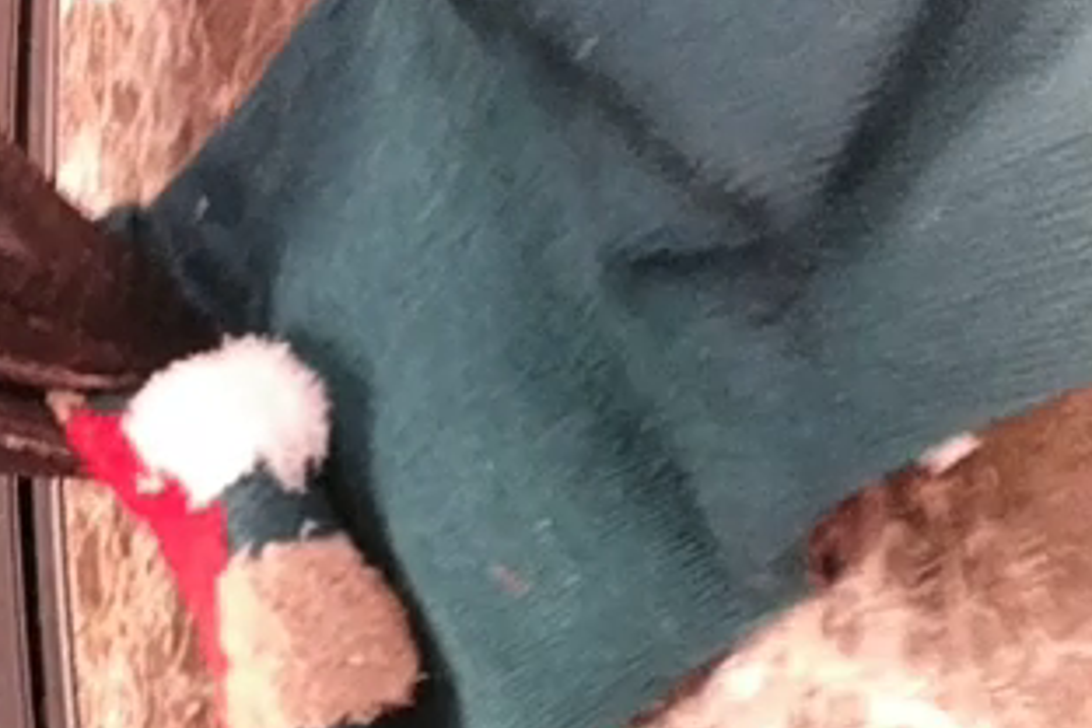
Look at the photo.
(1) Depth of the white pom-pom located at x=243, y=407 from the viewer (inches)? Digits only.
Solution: 4.4
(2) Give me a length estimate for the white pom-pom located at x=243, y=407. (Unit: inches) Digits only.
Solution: 0.7
